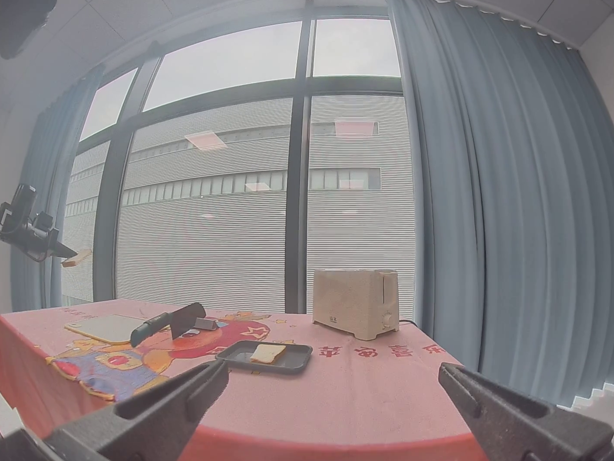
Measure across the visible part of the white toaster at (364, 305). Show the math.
Real span ~ 23.5 cm
Edges: (313, 305), (398, 305)
Span in the image = 398 - 313 = 85 px
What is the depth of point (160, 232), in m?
1.233
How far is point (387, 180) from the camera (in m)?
1.106
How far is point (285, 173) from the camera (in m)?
1.168
